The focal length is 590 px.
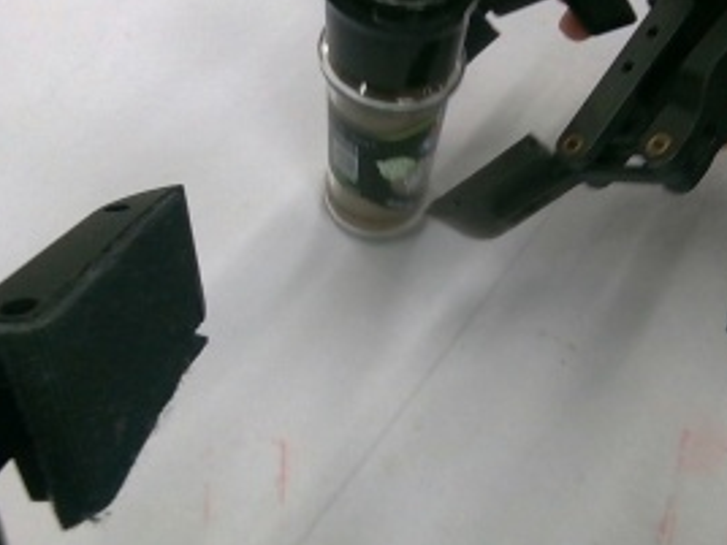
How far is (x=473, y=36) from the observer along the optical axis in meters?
0.20

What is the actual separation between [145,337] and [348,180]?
0.411 ft

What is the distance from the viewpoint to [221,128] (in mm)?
249

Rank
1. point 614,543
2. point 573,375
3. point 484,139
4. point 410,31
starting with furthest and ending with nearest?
point 484,139 → point 573,375 → point 614,543 → point 410,31

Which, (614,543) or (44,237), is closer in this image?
(614,543)

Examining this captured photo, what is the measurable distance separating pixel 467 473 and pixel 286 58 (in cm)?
19.3

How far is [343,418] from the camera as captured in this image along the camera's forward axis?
0.20 metres

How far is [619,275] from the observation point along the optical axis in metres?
0.23

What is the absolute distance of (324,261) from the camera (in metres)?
0.22

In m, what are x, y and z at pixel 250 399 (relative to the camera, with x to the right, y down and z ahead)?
(-0.036, 0.042, 0.199)

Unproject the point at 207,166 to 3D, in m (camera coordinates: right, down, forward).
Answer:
(-0.061, -0.042, 0.240)

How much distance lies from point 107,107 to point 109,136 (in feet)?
0.05

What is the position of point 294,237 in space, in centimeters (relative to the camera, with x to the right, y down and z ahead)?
(-2.5, -1.3, 22.7)

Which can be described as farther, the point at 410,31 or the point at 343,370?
the point at 343,370

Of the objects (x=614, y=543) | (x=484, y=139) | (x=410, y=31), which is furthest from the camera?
(x=484, y=139)

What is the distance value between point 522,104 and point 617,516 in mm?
177

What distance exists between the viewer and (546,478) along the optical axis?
7.46 inches

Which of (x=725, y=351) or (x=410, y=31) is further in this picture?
(x=725, y=351)

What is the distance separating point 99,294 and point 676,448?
19.6 centimetres

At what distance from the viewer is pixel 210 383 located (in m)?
0.20

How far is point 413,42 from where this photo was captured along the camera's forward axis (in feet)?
0.47

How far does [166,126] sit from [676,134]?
7.65 inches

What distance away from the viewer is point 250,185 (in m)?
0.24
